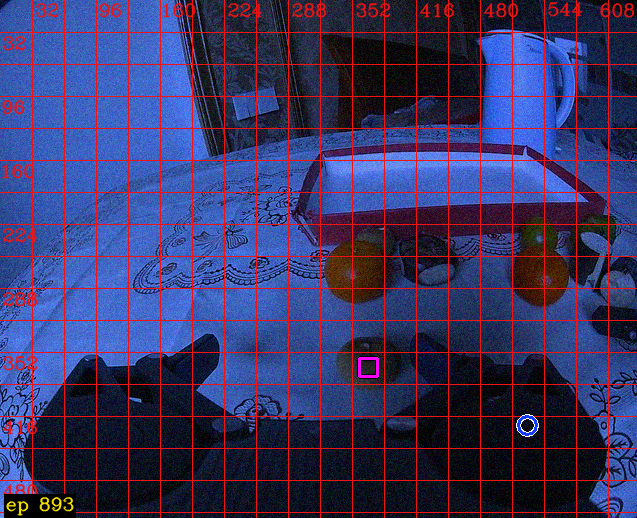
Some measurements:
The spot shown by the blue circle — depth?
About 4.9 cm.
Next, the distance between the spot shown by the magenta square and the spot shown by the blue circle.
About 8.5 cm.
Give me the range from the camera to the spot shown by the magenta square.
About 13.0 cm.
